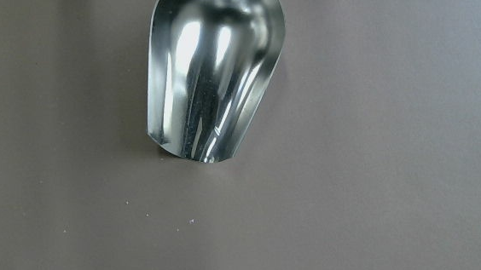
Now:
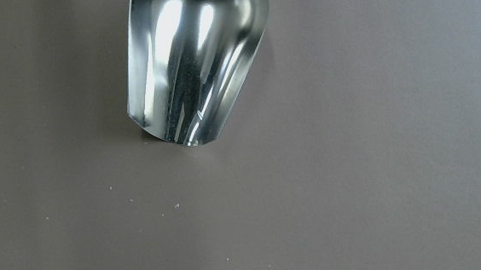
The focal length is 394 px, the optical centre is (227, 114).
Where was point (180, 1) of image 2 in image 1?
[198, 23]
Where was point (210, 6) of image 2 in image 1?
[227, 28]
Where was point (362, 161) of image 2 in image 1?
[373, 180]
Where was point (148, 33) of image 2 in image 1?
[168, 54]
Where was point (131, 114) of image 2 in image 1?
[149, 132]
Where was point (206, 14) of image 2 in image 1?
[224, 36]
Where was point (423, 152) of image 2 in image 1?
[433, 173]
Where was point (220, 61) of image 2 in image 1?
[237, 81]
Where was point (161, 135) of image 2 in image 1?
[178, 152]
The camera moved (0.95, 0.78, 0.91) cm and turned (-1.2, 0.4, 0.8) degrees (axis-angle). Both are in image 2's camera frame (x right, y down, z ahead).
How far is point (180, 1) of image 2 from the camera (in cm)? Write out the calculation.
In image 1: (198, 23)
Lens distortion: small
Corrected for the turn = (198, 23) rotated by (1.2, -0.4, -0.8) degrees = (194, 15)
Parallax in x = 194 - 180 = 14 px
Pixels from centre = 194 - 227 = -33 px
Depth = (focal length * move right - pixels from centre * move ahead) / parallax = (394 * 0.95 - (-33) * 0.91) / 14 = (374.3 - (-30.03)) / 14 = 404.33 / 14 = 28.9 cm
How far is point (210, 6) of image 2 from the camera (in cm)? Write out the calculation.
In image 1: (227, 28)
Lens distortion: small
Corrected for the turn = (227, 28) rotated by (1.2, -0.4, -0.8) degrees = (223, 19)
Parallax in x = 223 - 210 = 13 px
Pixels from centre = 223 - 227 = -4 px
Depth = (focal length * move right - pixels from centre * move ahead) / parallax = (394 * 0.95 - (-4) * 0.91) / 13 = (374.3 - (-3.64)) / 13 = 377.94 / 13 = 29.1 cm
